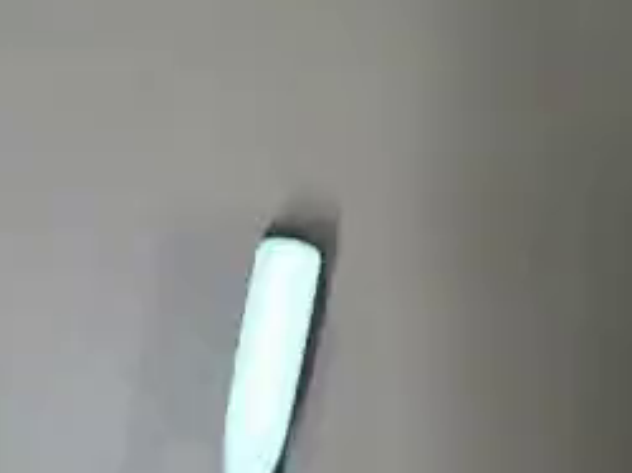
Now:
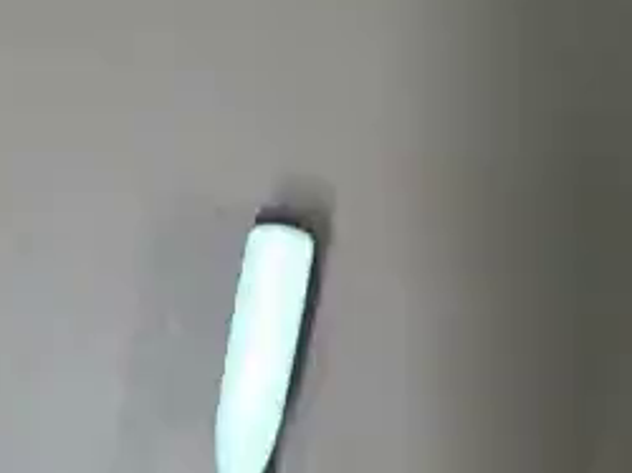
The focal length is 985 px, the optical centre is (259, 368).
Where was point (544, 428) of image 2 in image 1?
[544, 439]
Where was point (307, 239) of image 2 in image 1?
[314, 252]
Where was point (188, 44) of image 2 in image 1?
[198, 61]
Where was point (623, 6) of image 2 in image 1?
[621, 28]
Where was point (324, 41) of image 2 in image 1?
[331, 60]
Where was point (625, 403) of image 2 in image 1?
[623, 414]
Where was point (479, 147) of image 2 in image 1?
[481, 164]
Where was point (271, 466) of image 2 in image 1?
out of view
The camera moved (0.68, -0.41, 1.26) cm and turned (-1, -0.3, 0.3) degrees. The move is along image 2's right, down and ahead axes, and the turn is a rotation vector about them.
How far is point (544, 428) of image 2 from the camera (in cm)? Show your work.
Same point in image 1: (544, 439)
Lens distortion: small
With the camera's turn undone = (544, 439) rotated by (1, 0.3, -0.3) degrees = (550, 420)
Parallax in y = 420 - 428 = -8 px, too small to triangulate
Estimated depth ≈ 61.5 cm
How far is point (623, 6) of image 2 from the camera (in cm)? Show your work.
Same point in image 1: (621, 28)
Lens distortion: small
With the camera's turn undone = (621, 28) rotated by (1, 0.3, -0.3) degrees = (627, 6)
Parallax in x = 627 - 623 = 4 px, too small to triangulate
Estimated depth ≈ 57.6 cm
